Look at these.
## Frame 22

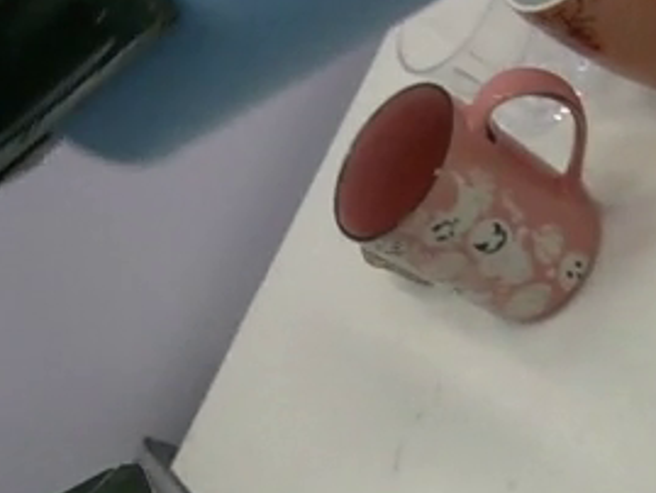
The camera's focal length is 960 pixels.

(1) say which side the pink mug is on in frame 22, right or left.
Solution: Right
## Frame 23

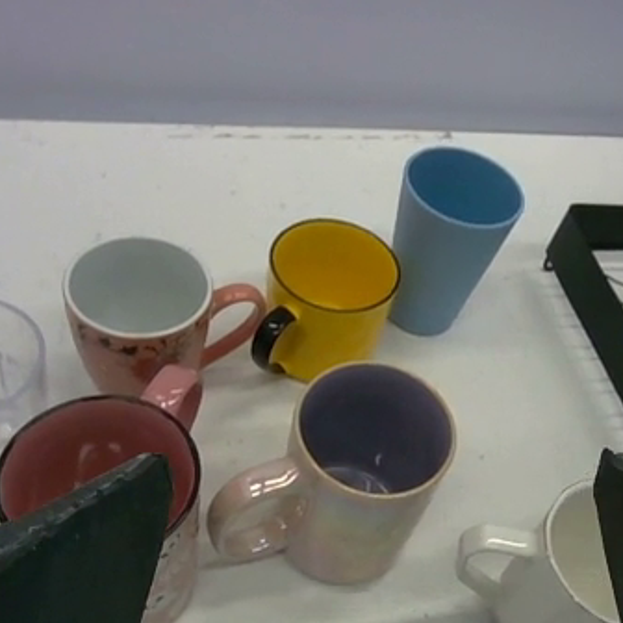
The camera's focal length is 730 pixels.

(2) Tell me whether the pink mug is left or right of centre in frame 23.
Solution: Left
